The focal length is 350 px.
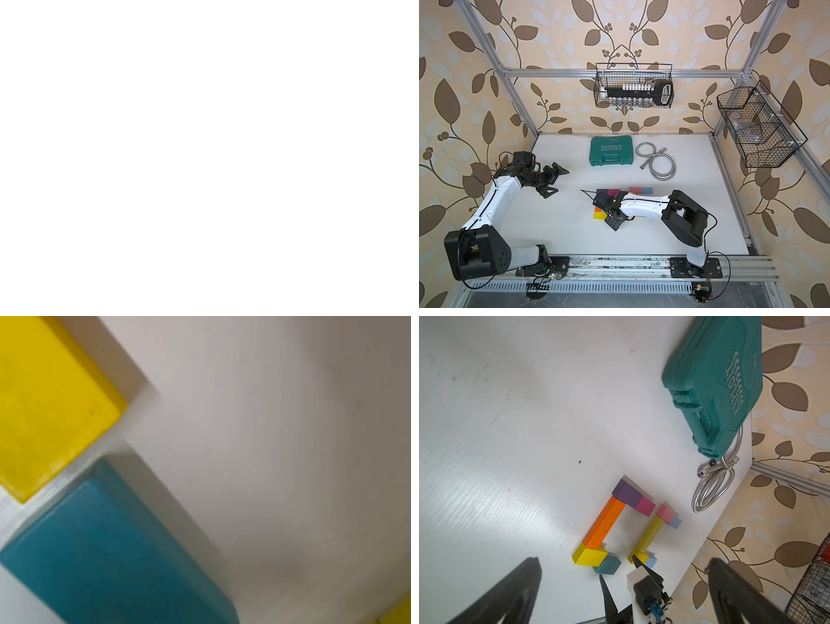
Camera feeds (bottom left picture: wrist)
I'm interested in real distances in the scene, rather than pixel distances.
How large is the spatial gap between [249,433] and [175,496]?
2.6cm

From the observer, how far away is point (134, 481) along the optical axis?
0.306ft

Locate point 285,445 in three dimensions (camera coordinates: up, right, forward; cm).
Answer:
(0.6, 2.2, 9.8)

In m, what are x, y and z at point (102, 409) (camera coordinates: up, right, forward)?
(0.012, -0.022, 0.075)

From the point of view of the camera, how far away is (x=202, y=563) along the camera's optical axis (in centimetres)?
10.4

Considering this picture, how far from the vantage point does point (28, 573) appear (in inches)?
3.19

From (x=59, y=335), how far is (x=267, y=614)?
0.310ft

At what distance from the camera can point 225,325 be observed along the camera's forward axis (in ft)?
0.283

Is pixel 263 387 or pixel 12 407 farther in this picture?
pixel 263 387

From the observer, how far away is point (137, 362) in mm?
85

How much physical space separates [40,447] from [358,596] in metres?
0.105

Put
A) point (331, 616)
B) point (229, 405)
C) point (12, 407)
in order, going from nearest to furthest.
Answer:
point (12, 407)
point (229, 405)
point (331, 616)

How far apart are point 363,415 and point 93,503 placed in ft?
0.249

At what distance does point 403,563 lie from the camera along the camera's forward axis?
0.117m

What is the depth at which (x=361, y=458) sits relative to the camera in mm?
103

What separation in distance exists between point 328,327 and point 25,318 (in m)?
0.072

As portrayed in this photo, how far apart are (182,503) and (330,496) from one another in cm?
4.4

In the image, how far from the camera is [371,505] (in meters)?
0.108

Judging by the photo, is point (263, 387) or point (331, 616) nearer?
point (263, 387)

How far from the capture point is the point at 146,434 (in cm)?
9.0

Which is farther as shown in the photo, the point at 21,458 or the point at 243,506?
the point at 243,506

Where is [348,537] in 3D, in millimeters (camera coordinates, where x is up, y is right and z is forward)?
(-19, 44, 110)

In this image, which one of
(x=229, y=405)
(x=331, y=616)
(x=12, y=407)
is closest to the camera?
(x=12, y=407)
